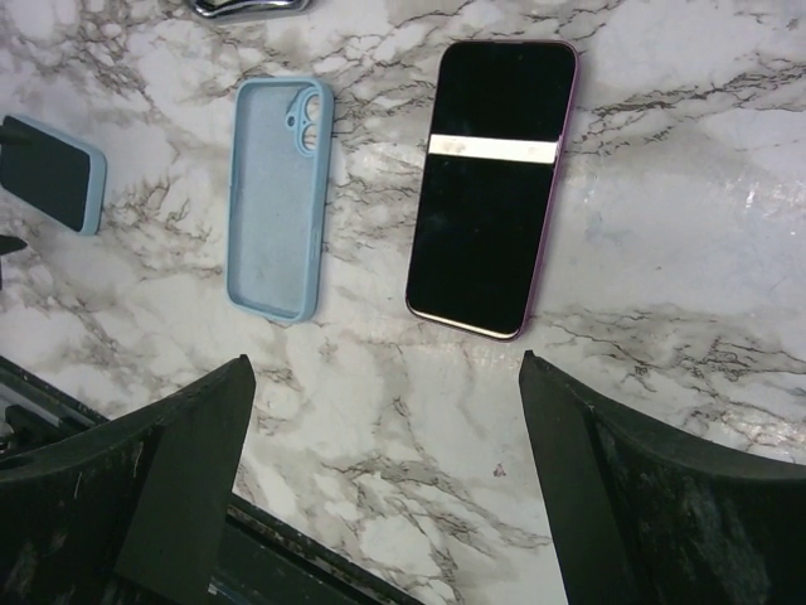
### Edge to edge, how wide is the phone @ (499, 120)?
6.9 cm

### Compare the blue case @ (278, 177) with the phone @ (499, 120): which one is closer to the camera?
the phone

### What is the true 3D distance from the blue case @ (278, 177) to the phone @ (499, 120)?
15.0 cm

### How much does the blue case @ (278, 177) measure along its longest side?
15.2 cm

